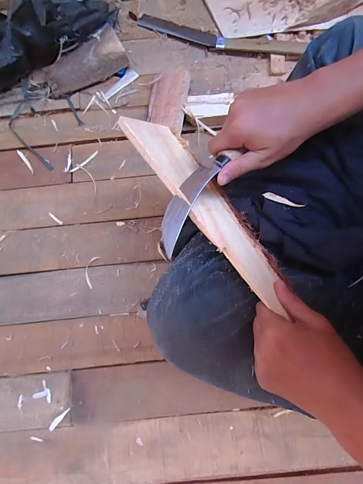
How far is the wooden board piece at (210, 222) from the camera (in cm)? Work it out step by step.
Edges: (132, 118), (288, 317)
Actual size: about 29.9 cm
Size in the image = sqrt((288 - 132)^2 + (317 - 118)^2) = 253 px
Focal length: about 270 px
Distance = focal length * actual size / size in the image = 270 * 29.9 / 253 = 31.9 cm
